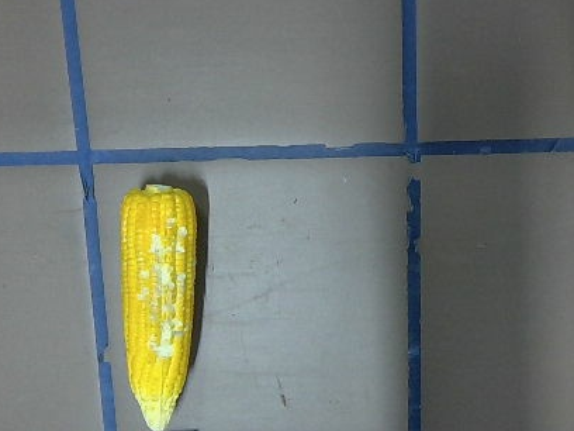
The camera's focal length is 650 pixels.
[request] camera to the spot at (297, 397) distance pls
Give it in centimetres.
[reply] Seen from the camera, the spot at (297, 397) lies at a depth of 51.7 cm.
[request] Please give distance of the spot at (526, 213) from the spot at (442, 31). Give it in centimetres.
[reply] Taking depth into account, the spot at (526, 213) and the spot at (442, 31) are 14.6 cm apart.
[request] Work out how far the spot at (68, 80) is from the camera's viewpoint. Give it in centimetres.
[reply] The distance from the camera to the spot at (68, 80) comes out to 48.4 cm.
[request] Checking: how far is the spot at (366, 61) from the spot at (297, 397)? Give it in centimetres.
[reply] Taking depth into account, the spot at (366, 61) and the spot at (297, 397) are 26.4 cm apart.
